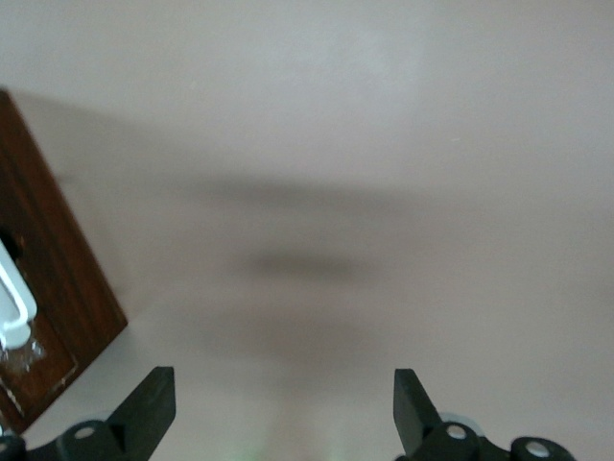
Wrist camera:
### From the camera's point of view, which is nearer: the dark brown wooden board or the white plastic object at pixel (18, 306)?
The white plastic object

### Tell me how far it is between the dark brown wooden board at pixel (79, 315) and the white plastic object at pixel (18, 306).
About 100 mm

